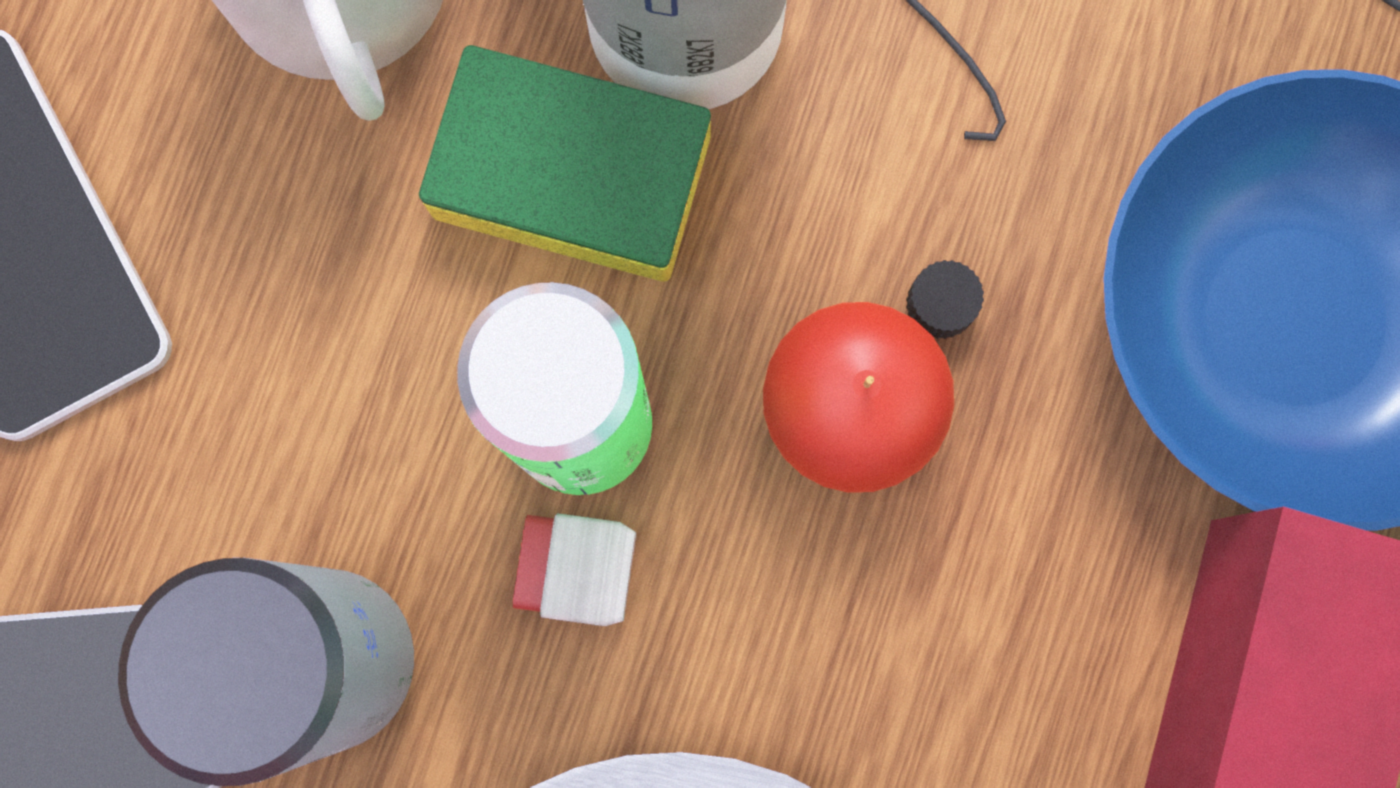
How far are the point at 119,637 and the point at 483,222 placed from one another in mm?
200

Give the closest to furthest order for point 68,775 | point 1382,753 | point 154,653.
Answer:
point 154,653 → point 1382,753 → point 68,775

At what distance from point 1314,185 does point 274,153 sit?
1.297ft

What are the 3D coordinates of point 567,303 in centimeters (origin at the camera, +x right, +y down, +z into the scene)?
(-3.9, -2.6, 45.8)

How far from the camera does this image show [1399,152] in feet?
1.898

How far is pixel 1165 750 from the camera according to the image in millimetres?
557

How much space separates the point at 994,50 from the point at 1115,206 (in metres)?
0.076

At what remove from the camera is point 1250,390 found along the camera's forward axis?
1.920ft

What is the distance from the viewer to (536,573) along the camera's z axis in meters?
0.570

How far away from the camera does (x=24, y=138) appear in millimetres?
595

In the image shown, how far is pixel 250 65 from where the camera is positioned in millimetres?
608

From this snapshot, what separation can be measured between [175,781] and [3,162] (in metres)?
0.241

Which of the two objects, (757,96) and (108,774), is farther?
(757,96)

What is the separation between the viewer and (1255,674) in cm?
50.3

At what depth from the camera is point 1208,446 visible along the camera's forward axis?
56.6cm

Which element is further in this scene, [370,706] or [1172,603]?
[1172,603]

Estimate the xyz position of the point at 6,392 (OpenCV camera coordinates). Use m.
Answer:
(-0.257, -0.001, 0.581)
